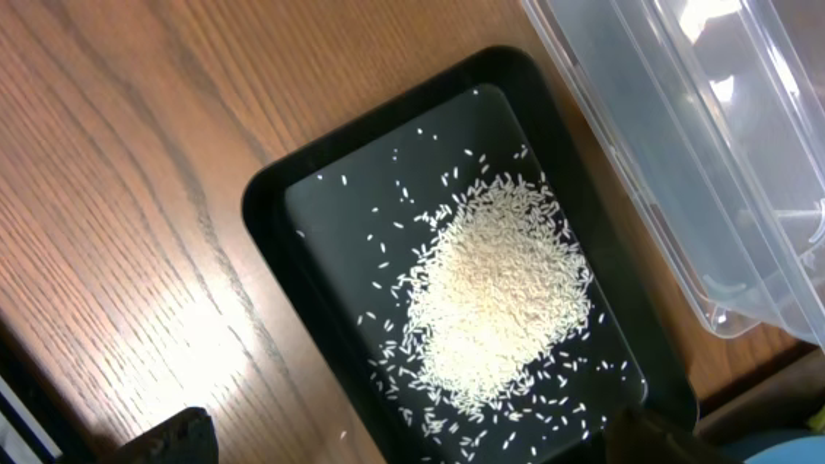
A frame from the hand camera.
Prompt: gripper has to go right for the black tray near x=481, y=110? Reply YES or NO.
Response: YES

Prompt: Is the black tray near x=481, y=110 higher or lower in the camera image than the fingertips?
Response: higher

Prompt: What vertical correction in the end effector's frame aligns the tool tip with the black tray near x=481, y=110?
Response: 2.7 cm up

